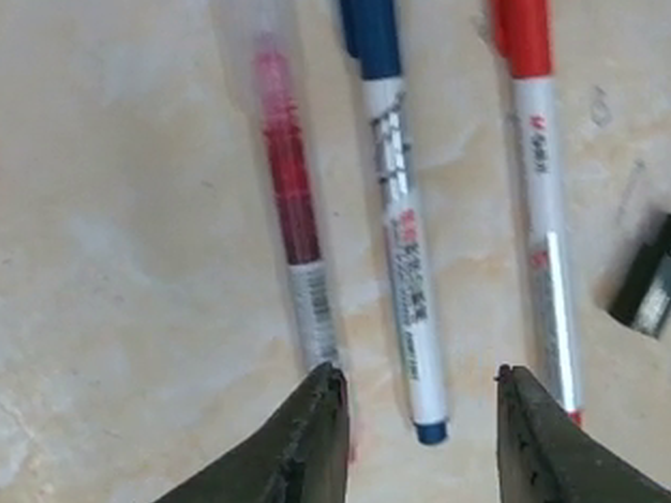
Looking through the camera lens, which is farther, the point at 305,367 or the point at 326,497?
the point at 305,367

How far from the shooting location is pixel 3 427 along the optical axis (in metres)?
0.230

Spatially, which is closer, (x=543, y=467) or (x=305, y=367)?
(x=543, y=467)

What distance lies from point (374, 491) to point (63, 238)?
0.360 ft

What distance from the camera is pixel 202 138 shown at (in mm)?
216

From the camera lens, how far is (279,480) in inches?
3.68

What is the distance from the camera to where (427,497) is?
0.242 meters

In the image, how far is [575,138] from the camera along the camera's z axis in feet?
0.727

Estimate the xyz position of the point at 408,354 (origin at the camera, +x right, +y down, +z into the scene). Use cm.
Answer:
(2.0, 2.8, 22.3)

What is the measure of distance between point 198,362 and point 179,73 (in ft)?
0.248

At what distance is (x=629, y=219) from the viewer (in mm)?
227

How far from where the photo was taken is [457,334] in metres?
0.232

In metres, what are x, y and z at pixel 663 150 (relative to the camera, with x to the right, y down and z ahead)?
(0.090, -0.028, 0.224)

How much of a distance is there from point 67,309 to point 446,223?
0.102 metres

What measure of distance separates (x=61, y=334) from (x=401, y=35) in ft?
0.385

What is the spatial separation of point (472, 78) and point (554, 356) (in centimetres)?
7.8

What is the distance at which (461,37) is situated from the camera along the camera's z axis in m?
0.214

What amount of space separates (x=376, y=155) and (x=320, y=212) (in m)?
0.023

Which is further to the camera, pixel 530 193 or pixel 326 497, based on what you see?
pixel 530 193

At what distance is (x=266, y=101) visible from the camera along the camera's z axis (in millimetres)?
209

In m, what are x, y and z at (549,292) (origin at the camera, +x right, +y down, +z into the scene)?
(0.058, 0.011, 0.221)
